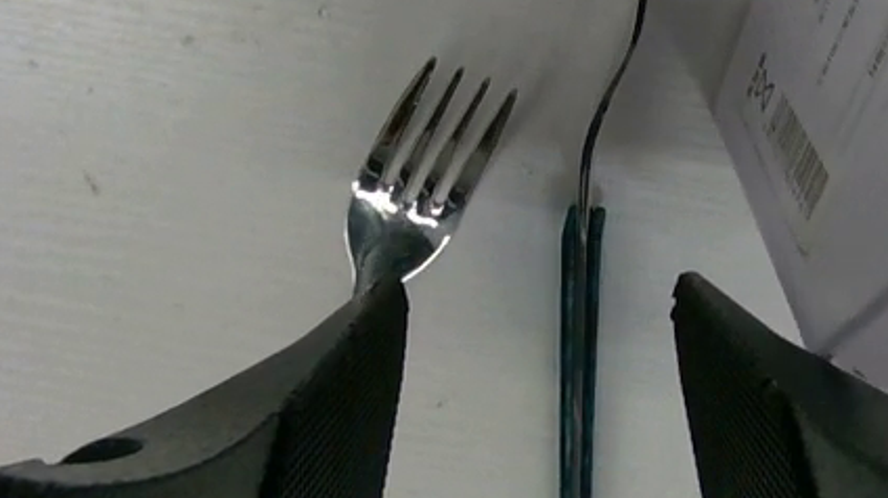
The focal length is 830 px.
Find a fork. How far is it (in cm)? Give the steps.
Position in the image: (403, 220)
Endpoints: (367, 159), (463, 206)
Span in pixels = sqrt((463 - 367)^2 + (206 - 159)^2) = 107 px
True span ≈ 2.2 cm
Depth = focal length * true span / span in pixels = 830 * 2.2 / 107 = 17.1 cm
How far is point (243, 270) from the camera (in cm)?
18.1
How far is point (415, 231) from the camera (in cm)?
17.7
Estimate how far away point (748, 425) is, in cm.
9.4
